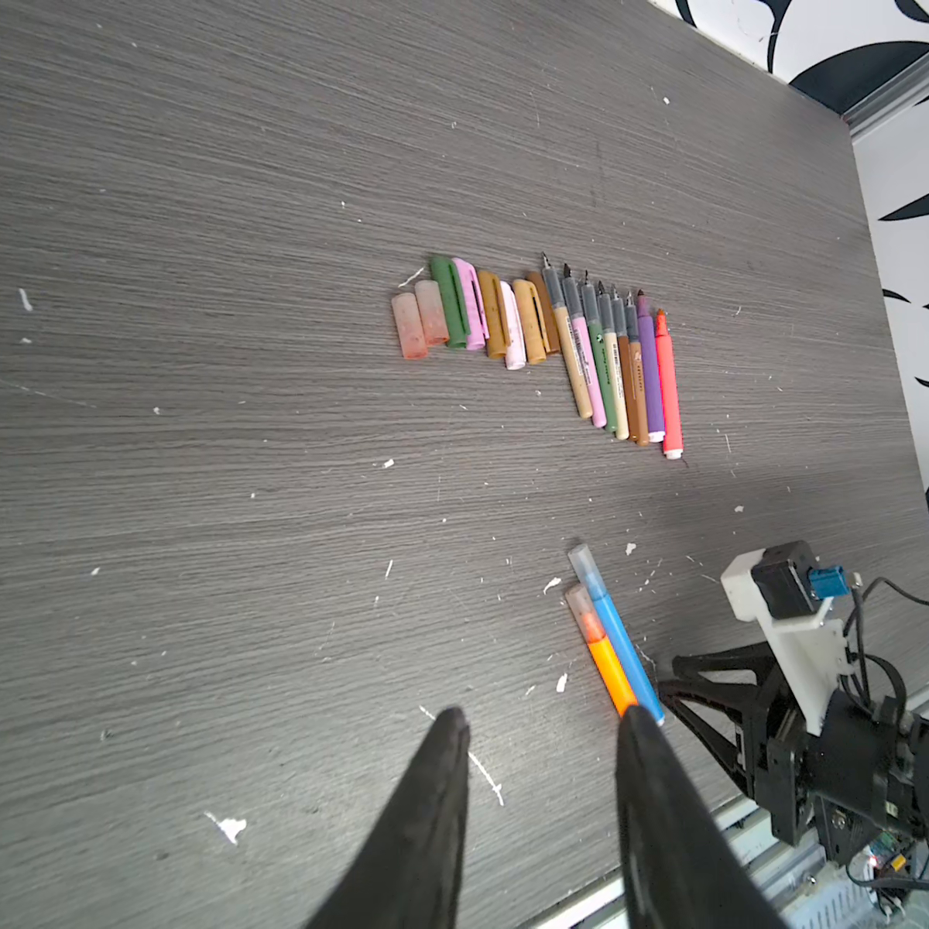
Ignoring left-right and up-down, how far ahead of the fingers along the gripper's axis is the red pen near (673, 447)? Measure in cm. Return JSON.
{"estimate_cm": 32.0}
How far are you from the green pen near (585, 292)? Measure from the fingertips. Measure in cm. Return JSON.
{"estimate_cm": 36.1}
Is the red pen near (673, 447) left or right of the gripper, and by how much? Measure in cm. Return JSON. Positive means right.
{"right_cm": 11.4}
